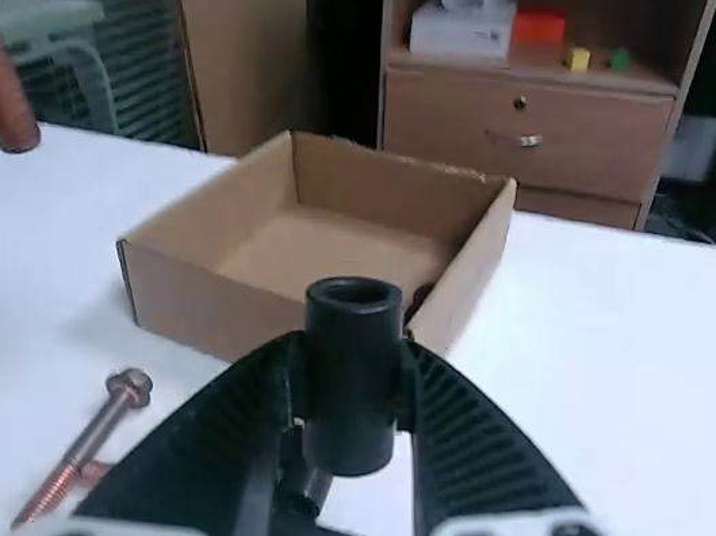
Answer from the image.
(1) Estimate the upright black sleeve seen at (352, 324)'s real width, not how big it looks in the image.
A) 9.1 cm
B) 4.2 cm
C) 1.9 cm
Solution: C)
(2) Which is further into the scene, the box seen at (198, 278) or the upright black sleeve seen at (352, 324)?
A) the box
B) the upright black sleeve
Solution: A)
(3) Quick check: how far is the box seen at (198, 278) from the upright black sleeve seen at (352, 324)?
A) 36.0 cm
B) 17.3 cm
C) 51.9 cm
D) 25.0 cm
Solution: B)
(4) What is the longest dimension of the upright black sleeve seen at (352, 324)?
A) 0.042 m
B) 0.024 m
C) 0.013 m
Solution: A)
